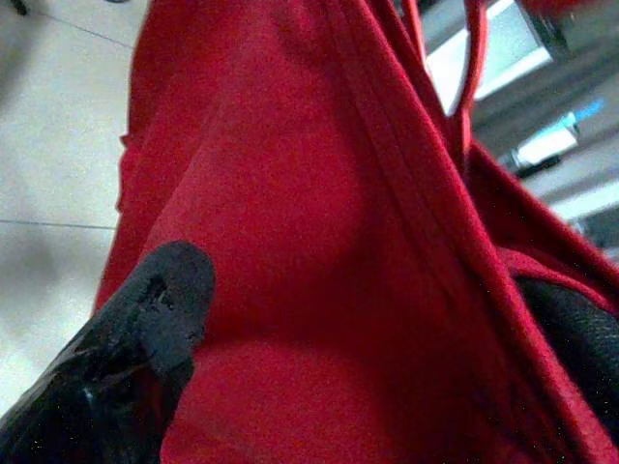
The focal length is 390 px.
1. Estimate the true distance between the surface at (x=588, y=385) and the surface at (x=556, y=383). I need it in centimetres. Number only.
0.4
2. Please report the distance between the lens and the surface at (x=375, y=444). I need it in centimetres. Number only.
9.2
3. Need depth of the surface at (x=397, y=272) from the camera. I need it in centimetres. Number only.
9.1
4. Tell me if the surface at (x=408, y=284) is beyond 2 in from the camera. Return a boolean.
True
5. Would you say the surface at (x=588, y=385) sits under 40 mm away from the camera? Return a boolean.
False
